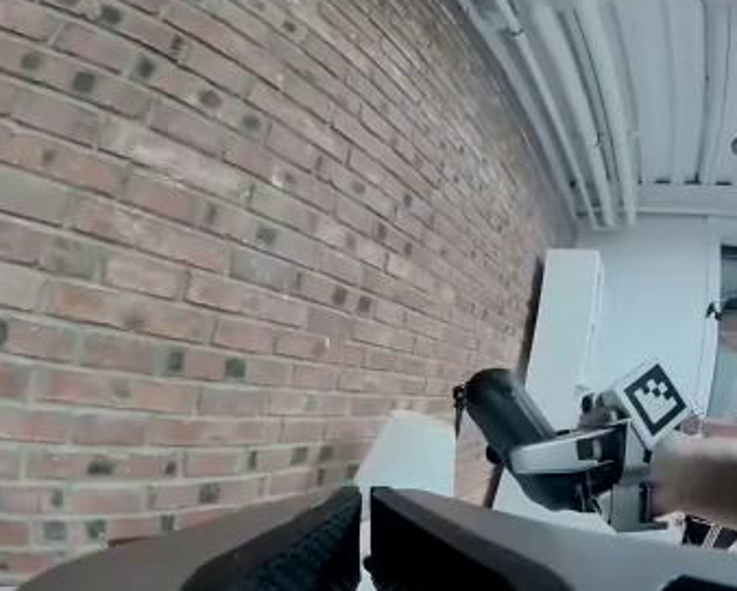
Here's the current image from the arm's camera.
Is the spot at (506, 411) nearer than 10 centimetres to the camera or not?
No.
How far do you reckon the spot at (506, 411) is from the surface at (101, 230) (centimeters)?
55.1 centimetres.
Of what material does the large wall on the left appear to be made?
Brick and mortar
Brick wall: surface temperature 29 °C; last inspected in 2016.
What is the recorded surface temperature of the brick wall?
The recorded surface temperature of the brick wall is 29 °C.
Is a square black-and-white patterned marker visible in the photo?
Yes, a square black-and-white patterned marker is visible on the right side of the photo.
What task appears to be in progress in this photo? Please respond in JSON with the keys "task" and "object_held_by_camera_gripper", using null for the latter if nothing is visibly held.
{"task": "holding or moving a hand-held gripper device", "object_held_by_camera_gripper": null}
